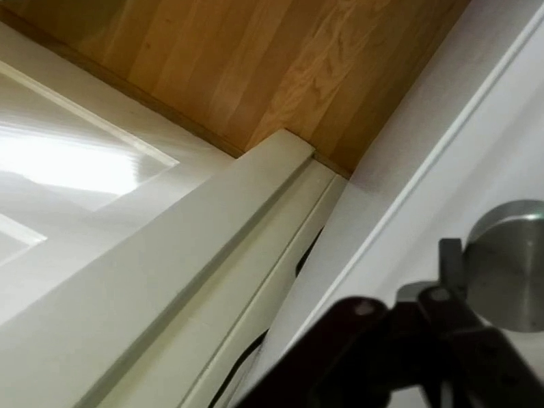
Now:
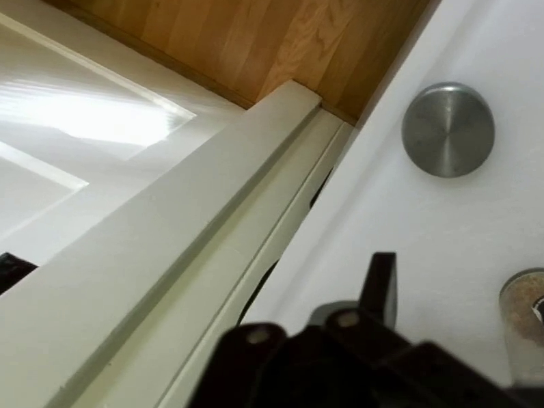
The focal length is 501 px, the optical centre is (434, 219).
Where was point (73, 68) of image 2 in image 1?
[49, 107]
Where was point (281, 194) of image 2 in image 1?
[264, 256]
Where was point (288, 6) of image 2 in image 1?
[285, 54]
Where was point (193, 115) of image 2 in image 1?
[175, 162]
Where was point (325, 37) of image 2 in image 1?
[322, 87]
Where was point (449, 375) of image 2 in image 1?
on the gripper
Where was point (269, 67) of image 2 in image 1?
[261, 115]
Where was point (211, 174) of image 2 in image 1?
[186, 234]
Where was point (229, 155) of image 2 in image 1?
[210, 212]
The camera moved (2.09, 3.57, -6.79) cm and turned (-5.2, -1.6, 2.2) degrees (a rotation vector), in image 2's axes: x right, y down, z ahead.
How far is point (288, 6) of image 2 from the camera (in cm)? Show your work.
In image 1: (285, 54)
Lens distortion: small
Corrected for the turn = (285, 54) rotated by (5.2, 1.6, -2.2) degrees = (288, 9)
Shift in y = 9 - 6 = 3 px, too small to triangulate
Depth by eye ≈ 109.8 cm
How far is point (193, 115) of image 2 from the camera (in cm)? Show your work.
In image 1: (175, 162)
Lens distortion: small
Corrected for the turn = (175, 162) rotated by (5.2, 1.6, -2.2) degrees = (186, 126)
Shift in y = 126 - 115 = 11 px
Pixels from centre = 126 - 219 = -93 px
Depth = (focal length * move down - pixels from centre * move ahead) / shift = (501 * 3.57 - (-93) * (-6.79)) / 11 = (1788.57 - 631.47) / 11 = 1157.1 / 11 = 105.2 cm
